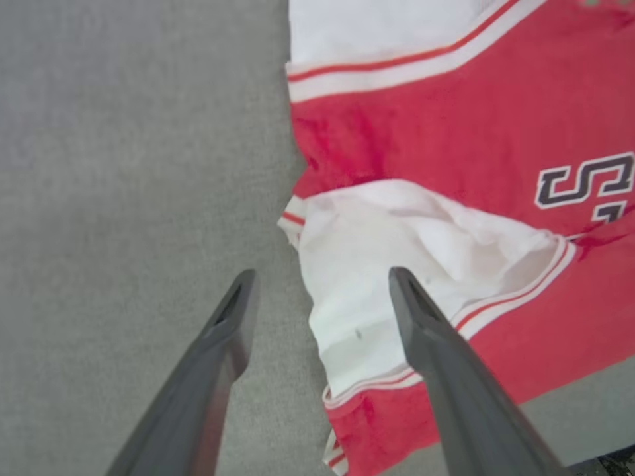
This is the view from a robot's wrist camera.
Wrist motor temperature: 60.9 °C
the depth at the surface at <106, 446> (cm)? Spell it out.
Twenty centimetres
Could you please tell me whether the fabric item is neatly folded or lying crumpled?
It is lying crumpled and unfolded, with part of it turned over.
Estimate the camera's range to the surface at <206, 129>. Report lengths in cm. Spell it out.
Nineteen centimetres
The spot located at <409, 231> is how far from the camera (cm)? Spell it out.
Eighteen centimetres
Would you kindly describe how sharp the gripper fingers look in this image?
Somewhat blurry and out of focus.
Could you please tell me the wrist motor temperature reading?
60.9 °C
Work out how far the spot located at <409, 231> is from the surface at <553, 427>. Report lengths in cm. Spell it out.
Seventeen centimetres
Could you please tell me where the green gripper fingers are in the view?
The gripper fingers are actually dark grey rather than green, and they are at the bottom of the view.
